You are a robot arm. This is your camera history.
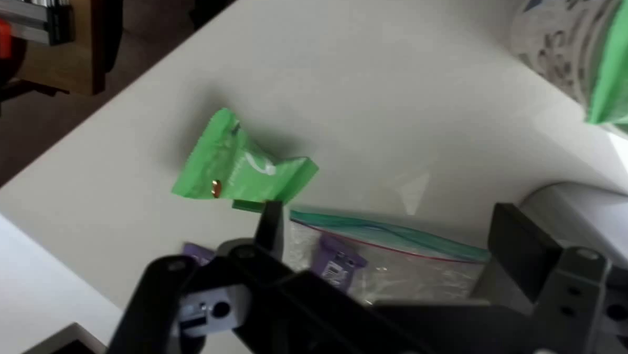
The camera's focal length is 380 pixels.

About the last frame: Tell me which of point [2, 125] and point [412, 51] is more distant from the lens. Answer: point [2, 125]
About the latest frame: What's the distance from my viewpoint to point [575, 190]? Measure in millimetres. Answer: 319 millimeters
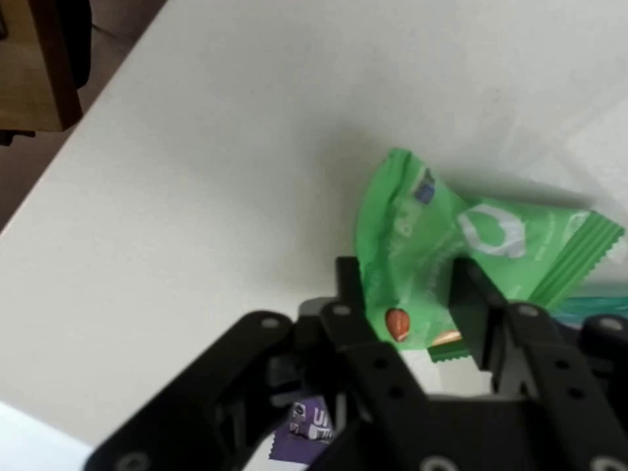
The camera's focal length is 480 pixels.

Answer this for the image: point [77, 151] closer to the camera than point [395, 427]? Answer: no
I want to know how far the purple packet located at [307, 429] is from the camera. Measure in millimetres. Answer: 238 millimeters
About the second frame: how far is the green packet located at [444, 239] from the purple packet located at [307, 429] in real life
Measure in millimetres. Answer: 135 millimeters
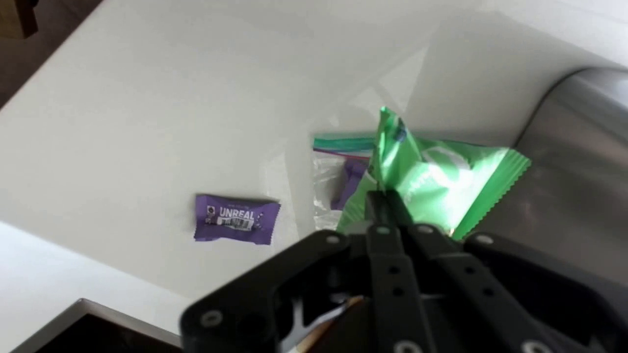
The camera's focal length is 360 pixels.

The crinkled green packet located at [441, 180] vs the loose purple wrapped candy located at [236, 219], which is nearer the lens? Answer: the crinkled green packet
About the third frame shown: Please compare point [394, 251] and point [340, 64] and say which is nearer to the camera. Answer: point [394, 251]
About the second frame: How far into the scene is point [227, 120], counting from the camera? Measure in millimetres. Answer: 170 millimeters
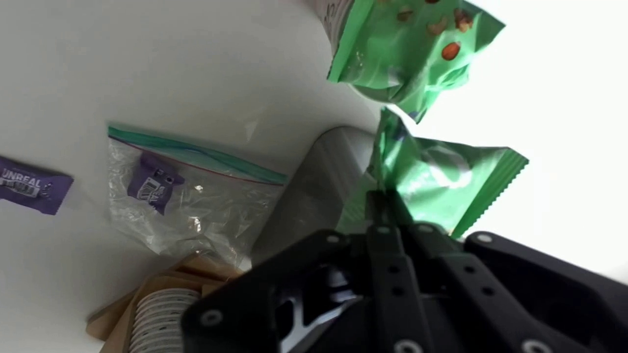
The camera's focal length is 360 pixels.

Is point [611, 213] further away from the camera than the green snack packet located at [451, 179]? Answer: yes
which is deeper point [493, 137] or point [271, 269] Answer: point [493, 137]
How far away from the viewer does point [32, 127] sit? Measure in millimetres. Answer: 326 millimeters
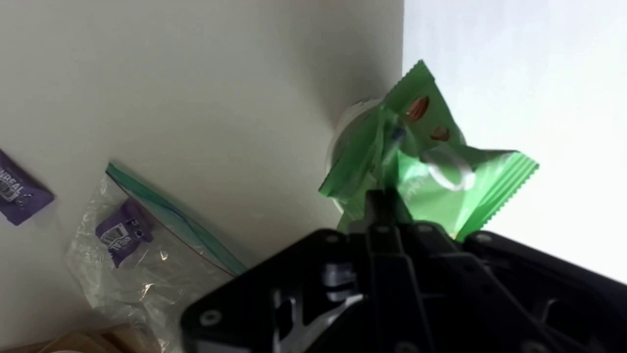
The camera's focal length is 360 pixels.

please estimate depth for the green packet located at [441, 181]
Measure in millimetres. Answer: 158 millimeters
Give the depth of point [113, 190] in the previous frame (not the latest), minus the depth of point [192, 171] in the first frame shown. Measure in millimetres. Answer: 69 millimeters
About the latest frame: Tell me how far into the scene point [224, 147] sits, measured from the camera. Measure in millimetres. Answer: 344 millimeters
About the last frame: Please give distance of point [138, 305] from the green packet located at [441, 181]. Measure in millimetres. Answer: 361 millimeters
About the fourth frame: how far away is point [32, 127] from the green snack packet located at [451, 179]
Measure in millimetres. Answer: 360 millimeters
